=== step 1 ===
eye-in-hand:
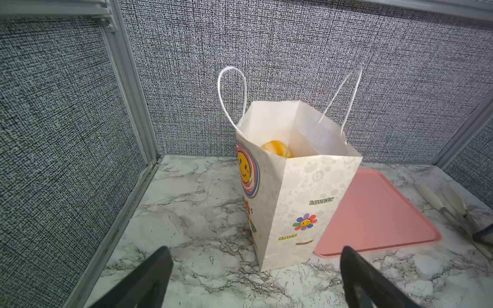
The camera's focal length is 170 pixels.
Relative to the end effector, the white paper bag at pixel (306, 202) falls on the right.
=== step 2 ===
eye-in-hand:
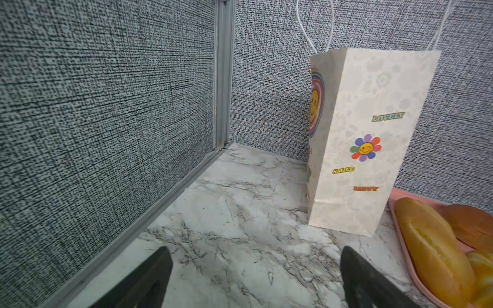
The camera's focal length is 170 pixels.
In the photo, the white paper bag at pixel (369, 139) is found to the right of the gripper.
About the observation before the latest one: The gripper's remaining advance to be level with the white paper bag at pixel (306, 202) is 14.0 centimeters.
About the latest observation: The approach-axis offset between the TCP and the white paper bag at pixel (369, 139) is 16.8 centimeters.
